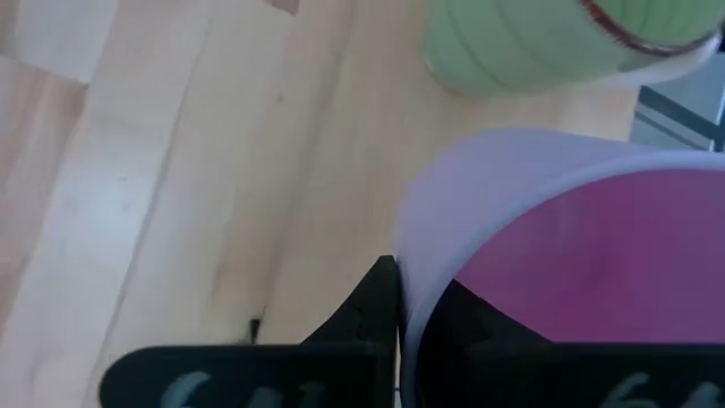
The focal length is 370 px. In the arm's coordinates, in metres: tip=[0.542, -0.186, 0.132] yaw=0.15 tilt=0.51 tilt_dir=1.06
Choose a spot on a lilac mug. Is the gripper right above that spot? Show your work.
Lilac mug: pixel (497, 194)
Spot straight below the gripper: (335, 253)
Offset right in the image ≈ 0.004 m
Offset up in the image ≈ 0.020 m
Image right, in the arm's axes = (cos(yaw), sin(yaw)) = (cos(0.15), sin(0.15)) = (0.989, 0.149)
Image up, in the arm's axes = (-sin(yaw), cos(yaw)) = (-0.149, 0.989)
Move = offset right * image right + offset up * image up = 0.004 * (0.989, 0.149) + 0.020 * (-0.149, 0.989) = (0.001, 0.020) m
Goal = tip + move = (0.542, -0.186) + (0.001, 0.020) = (0.543, -0.166) m
Distance to move = sqrt(0.001^2 + 0.020^2) = 0.02002 m
Lined up (within 0.02 m)? 0.02002 >= 0.02, so no
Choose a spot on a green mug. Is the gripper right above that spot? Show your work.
Green mug: pixel (532, 45)
Spot straight below the gripper: (335, 253)
Offset right in the image ≈ 0.050 m
Offset up in the image ≈ 0.076 m
Image right, in the arm's axes = (cos(yaw), sin(yaw)) = (cos(0.15), sin(0.15)) = (0.989, 0.149)
Image up, in the arm's axes = (-sin(yaw), cos(yaw)) = (-0.149, 0.989)
Move = offset right * image right + offset up * image up = 0.050 * (0.989, 0.149) + 0.076 * (-0.149, 0.989) = (0.038, 0.083) m
Goal = tip + move = (0.542, -0.186) + (0.038, 0.083) = (0.580, -0.103) m
Distance to move = sqrt(0.038^2 + 0.083^2) = 0.091 m
Lined up (within 0.02 m)? 0.091 >= 0.02, so no
